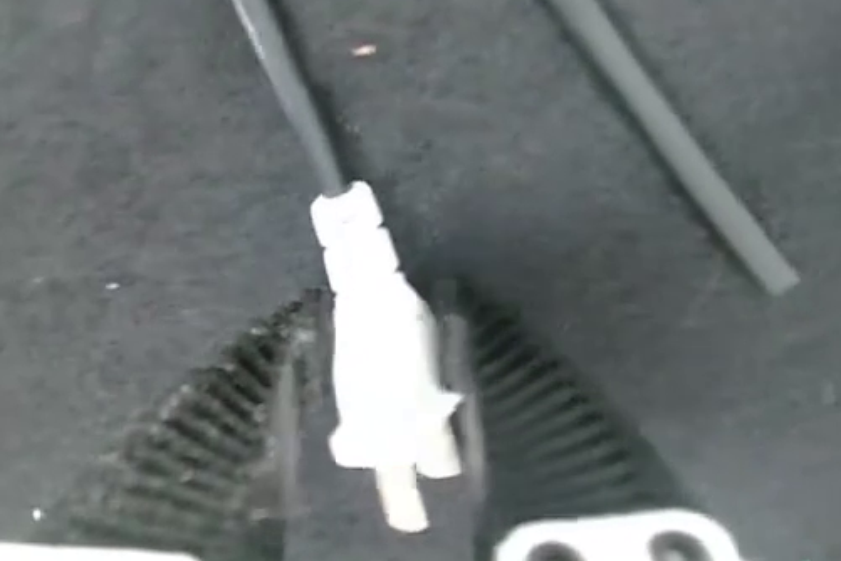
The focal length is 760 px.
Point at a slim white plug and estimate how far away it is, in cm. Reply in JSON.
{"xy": [378, 382], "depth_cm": 11.0}
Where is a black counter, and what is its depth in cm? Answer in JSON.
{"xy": [32, 152], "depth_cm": 10.9}
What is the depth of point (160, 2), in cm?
9.9
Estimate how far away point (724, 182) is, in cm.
10.9
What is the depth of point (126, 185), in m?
0.111
